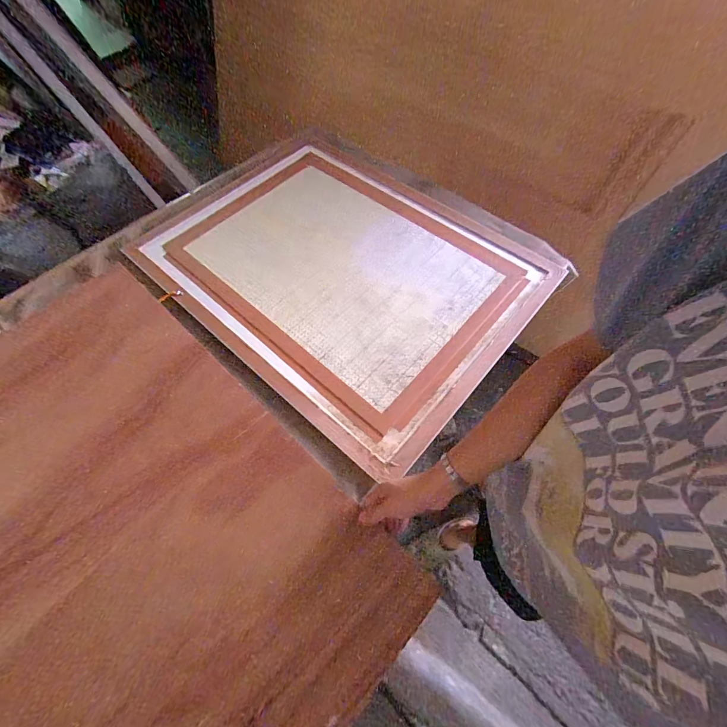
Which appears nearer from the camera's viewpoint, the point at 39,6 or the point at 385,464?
the point at 385,464

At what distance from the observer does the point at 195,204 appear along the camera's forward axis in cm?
96.6

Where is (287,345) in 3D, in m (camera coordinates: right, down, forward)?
(-0.158, -0.036, 0.737)

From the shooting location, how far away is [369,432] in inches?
25.54

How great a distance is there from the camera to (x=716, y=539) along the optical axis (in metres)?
0.205

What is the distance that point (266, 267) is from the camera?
2.730 ft

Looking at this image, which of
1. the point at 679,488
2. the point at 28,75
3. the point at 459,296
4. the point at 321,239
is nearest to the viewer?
the point at 679,488

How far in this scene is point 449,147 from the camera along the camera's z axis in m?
0.777

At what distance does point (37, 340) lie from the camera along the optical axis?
23.78 inches

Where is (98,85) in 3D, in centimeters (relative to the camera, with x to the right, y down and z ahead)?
(-94.6, -99.0, 127.1)

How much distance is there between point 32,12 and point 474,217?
5.114 ft

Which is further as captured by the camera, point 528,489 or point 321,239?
point 321,239

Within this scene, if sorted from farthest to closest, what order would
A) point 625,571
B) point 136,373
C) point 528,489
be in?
point 136,373 → point 528,489 → point 625,571

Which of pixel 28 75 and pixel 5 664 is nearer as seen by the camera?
pixel 5 664

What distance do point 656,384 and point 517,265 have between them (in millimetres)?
652

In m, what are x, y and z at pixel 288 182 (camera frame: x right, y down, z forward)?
(-0.204, -0.490, 0.965)

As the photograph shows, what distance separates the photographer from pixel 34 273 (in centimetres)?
119.7

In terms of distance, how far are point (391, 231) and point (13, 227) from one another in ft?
3.947

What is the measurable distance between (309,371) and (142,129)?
1.317 m

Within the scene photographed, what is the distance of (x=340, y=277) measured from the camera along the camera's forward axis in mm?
818

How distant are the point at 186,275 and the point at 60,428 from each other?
0.415 meters

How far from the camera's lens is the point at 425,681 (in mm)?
1079

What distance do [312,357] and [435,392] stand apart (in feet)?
0.831
